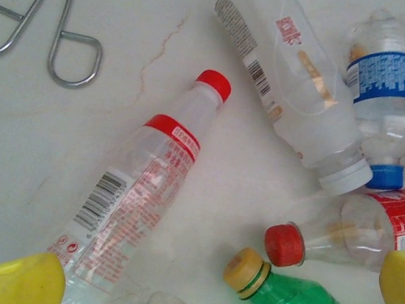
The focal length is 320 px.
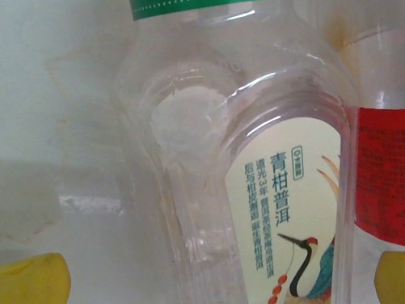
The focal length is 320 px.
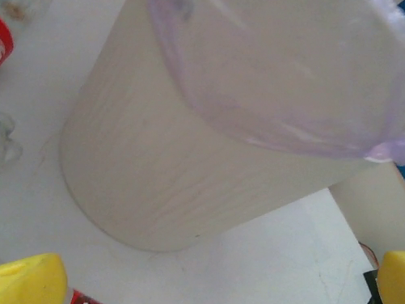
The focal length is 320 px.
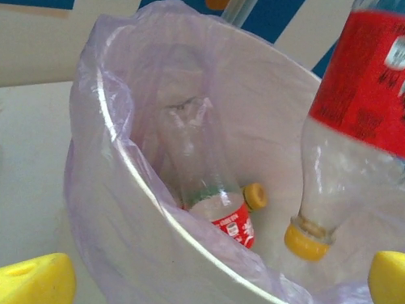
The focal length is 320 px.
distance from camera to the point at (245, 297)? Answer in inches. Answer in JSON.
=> {"estimate_in": 4.7}
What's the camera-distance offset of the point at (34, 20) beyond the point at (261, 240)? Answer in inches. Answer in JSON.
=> {"estimate_in": 4.7}
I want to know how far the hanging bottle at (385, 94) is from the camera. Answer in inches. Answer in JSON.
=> {"estimate_in": 6.2}
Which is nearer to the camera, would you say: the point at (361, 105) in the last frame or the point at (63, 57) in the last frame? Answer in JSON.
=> {"estimate": "point at (361, 105) in the last frame"}
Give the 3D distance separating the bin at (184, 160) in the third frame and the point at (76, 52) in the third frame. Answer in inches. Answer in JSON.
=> {"estimate_in": 11.5}
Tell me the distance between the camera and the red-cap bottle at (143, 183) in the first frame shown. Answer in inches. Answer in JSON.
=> {"estimate_in": 7.8}
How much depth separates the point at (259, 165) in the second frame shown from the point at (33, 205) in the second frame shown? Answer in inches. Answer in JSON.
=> {"estimate_in": 1.5}
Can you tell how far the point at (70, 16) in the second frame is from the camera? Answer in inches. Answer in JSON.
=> {"estimate_in": 3.5}
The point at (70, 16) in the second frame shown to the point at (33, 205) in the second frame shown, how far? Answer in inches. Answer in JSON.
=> {"estimate_in": 2.3}
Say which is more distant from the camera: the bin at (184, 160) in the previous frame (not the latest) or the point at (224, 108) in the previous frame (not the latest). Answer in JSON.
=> {"estimate": "bin at (184, 160) in the previous frame (not the latest)"}
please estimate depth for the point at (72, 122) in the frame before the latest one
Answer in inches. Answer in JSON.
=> {"estimate_in": 12.3}
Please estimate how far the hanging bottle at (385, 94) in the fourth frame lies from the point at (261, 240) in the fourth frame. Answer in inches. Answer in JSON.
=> {"estimate_in": 9.6}
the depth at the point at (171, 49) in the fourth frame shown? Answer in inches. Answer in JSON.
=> {"estimate_in": 9.9}
